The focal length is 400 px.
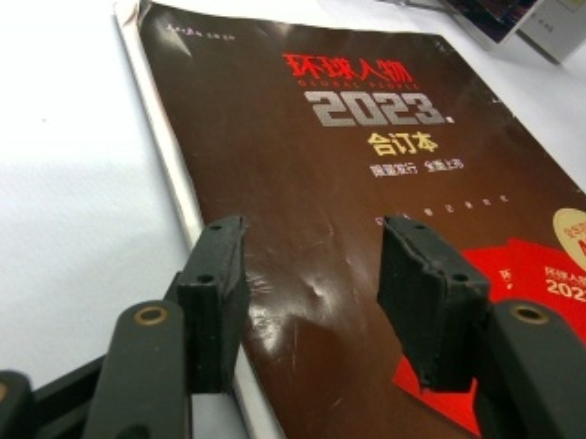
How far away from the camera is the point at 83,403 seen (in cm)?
6.0

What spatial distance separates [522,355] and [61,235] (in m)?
0.11

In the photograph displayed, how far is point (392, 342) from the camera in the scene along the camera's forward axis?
4.25 inches

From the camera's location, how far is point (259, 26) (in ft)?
0.67

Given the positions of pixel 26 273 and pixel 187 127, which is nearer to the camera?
pixel 26 273

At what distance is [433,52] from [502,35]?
0.07m

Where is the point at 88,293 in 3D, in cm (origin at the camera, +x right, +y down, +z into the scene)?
(-5.4, 2.0, 10.4)

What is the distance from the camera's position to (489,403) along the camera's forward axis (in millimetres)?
66

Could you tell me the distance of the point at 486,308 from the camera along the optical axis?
0.07m

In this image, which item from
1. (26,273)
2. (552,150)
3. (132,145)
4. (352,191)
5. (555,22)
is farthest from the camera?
(555,22)

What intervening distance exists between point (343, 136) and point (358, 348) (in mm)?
95

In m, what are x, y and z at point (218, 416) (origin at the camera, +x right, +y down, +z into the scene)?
(-0.018, 0.049, 0.097)

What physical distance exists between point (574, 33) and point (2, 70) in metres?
0.39

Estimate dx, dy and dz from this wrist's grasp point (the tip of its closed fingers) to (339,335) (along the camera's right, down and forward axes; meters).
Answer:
(0.008, 0.027, 0.005)

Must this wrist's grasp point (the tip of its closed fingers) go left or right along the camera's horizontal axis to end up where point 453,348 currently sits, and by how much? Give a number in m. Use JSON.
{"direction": "right", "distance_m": 0.023}

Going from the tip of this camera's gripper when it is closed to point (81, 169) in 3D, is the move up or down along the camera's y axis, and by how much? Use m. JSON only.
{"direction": "up", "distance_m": 0.024}

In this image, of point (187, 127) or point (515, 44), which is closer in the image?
point (187, 127)

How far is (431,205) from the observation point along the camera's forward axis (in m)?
0.17

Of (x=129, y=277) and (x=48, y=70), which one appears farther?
(x=48, y=70)

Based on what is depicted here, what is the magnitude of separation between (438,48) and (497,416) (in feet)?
0.84

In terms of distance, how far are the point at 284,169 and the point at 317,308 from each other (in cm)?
5.6

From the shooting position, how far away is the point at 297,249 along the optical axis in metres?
0.13

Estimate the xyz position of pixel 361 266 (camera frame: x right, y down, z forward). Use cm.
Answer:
(2.2, 1.5, 13.0)

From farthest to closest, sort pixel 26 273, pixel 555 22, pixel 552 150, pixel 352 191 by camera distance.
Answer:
pixel 555 22
pixel 552 150
pixel 352 191
pixel 26 273

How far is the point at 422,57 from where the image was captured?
0.820 feet

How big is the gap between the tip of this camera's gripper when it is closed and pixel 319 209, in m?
0.03

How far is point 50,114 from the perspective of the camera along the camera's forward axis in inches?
5.21
